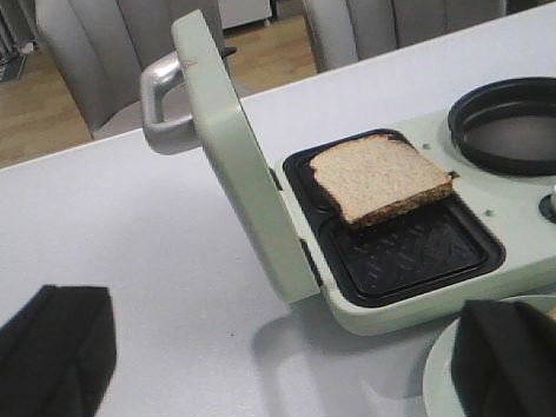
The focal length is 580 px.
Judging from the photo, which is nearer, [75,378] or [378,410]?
[75,378]

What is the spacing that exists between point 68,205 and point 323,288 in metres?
0.42

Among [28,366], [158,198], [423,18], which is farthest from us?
[423,18]

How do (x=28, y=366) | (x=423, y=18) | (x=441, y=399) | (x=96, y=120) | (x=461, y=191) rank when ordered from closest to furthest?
(x=28, y=366) → (x=441, y=399) → (x=461, y=191) → (x=423, y=18) → (x=96, y=120)

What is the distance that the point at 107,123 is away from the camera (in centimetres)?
164.1

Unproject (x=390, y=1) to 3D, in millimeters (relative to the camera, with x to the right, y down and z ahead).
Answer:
(270, -496, 1383)

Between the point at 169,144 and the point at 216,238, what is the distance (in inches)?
10.69

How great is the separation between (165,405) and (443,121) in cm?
40.5

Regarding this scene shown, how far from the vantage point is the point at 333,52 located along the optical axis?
1.31 meters

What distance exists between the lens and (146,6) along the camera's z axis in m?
1.63

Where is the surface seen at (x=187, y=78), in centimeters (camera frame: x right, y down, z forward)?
(-6.3, -9.1, 40.2)

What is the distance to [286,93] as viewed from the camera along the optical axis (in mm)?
894

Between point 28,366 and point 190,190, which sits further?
point 190,190

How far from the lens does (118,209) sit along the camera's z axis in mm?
730

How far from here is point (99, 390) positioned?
0.326 feet

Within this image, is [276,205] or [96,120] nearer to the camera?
[276,205]

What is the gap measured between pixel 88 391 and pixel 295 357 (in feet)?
1.36

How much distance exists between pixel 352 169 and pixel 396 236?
3.79 inches

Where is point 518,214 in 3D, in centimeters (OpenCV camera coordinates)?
(20.5, 0.5, 49.2)

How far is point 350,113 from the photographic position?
2.653 feet

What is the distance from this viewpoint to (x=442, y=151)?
58.7 cm

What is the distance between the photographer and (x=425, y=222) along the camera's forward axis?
51.3 cm

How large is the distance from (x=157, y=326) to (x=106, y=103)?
1219 millimetres
